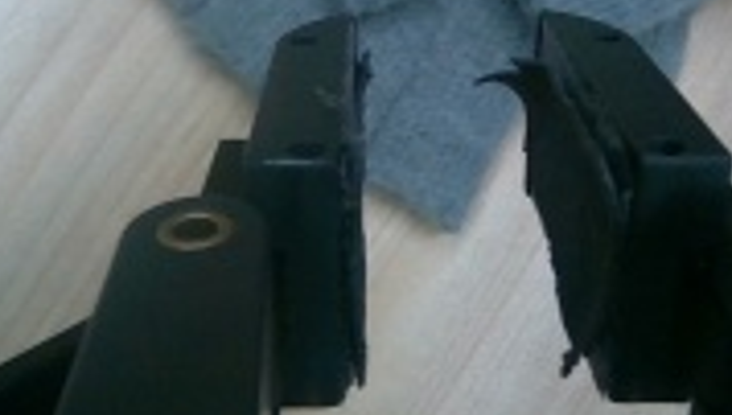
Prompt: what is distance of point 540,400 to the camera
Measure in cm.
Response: 19.2

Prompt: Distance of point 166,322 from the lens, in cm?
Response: 6.6

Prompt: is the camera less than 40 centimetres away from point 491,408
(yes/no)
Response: Yes

